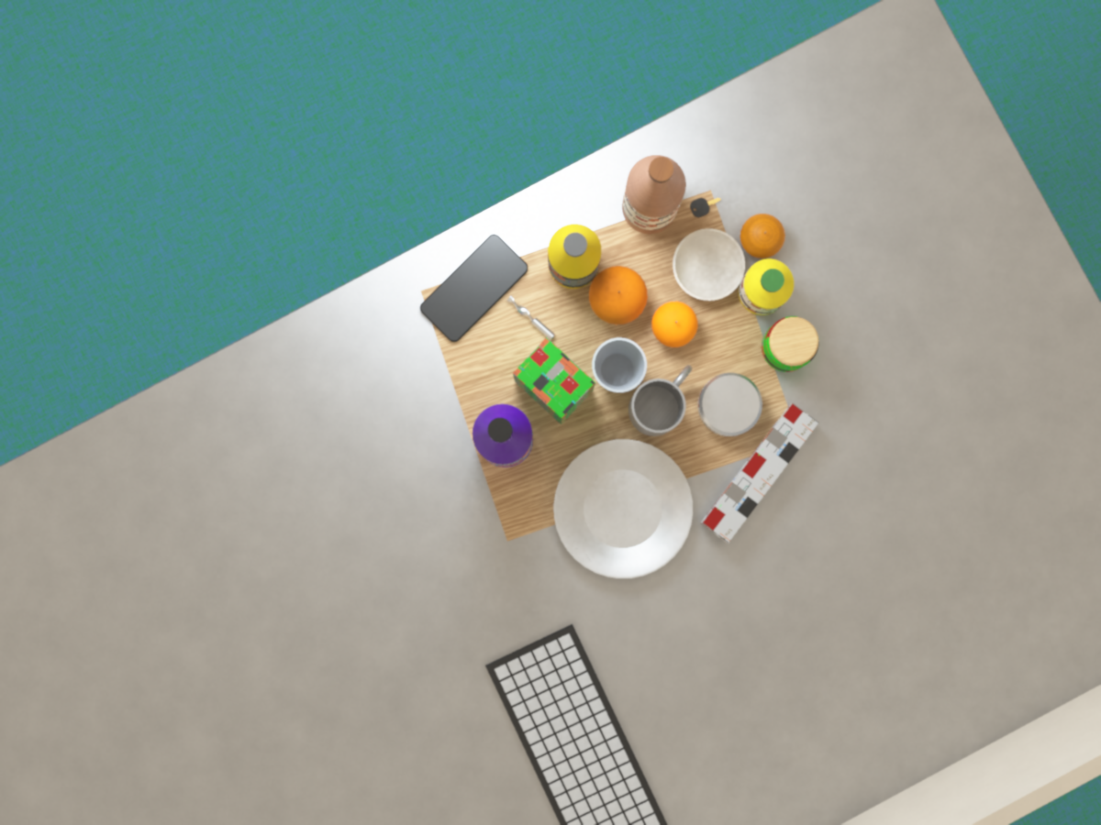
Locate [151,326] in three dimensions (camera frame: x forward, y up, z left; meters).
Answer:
(3.589, 0.150, 0.696)

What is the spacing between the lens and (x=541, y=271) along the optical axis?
110.36 inches

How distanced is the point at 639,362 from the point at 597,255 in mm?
170

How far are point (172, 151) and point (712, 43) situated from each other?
96.8 centimetres

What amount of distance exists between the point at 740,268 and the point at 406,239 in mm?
968

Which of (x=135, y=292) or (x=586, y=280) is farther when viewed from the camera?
(x=135, y=292)

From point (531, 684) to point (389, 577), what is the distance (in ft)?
0.79

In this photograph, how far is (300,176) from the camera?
360.3 centimetres

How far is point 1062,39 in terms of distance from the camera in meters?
3.62

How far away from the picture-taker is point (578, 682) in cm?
276.0

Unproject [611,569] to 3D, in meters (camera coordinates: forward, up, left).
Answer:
(2.763, -0.211, -0.082)

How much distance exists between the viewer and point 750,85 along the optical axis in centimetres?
281.7

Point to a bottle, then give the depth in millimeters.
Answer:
(766, 287), 2665 millimeters

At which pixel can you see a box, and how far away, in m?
[553, 380], 2.636 m

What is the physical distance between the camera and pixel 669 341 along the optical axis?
2753 millimetres

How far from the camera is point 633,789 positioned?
275.0cm

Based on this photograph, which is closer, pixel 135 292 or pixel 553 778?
pixel 553 778

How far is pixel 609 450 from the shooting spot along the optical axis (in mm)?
2772
